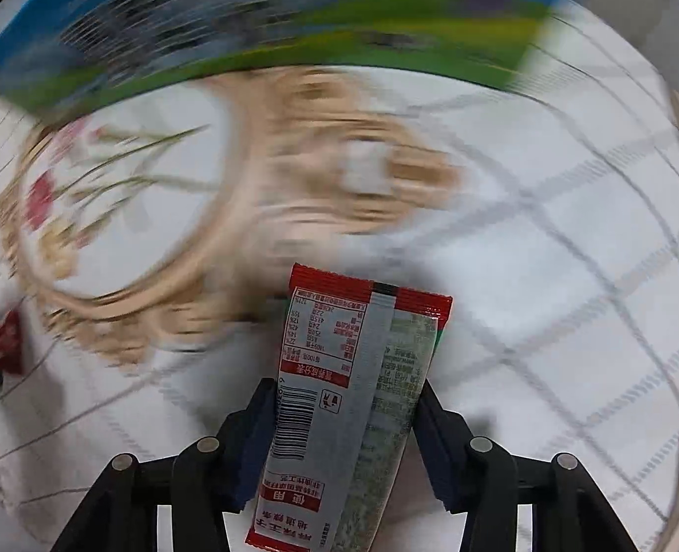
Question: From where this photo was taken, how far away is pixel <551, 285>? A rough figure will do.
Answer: Maybe 10cm.

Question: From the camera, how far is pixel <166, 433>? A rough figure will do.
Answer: Pixel <166, 433> sits about 12cm away.

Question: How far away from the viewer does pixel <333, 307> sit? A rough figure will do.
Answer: Maybe 10cm.

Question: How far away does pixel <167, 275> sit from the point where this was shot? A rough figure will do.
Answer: It's about 12cm away.

